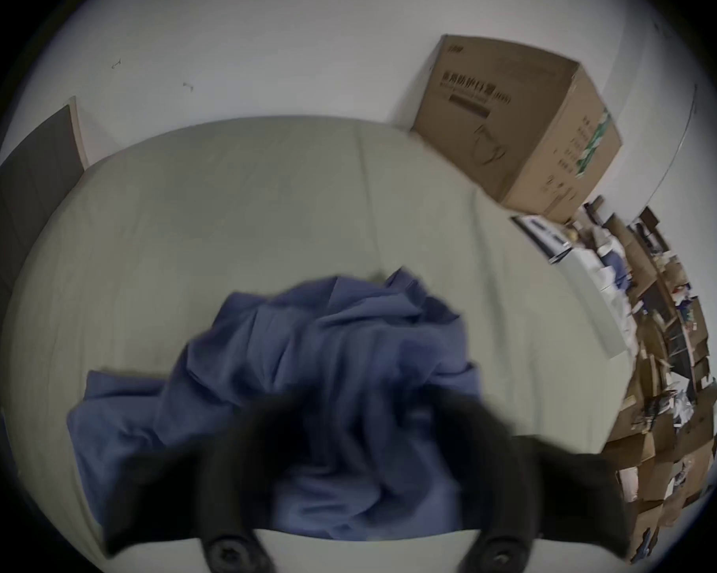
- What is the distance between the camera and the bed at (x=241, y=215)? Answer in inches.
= 10.5
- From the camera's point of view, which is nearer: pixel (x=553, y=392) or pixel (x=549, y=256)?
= pixel (x=553, y=392)
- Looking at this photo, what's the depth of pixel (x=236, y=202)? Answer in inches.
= 11.1
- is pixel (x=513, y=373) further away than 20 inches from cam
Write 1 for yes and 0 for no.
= 0
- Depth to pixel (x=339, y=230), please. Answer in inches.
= 11.2
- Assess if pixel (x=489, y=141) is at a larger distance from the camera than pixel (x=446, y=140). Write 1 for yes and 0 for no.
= 0
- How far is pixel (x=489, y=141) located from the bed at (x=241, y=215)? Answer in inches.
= 26.0
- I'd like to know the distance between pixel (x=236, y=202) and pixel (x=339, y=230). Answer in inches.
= 6.3
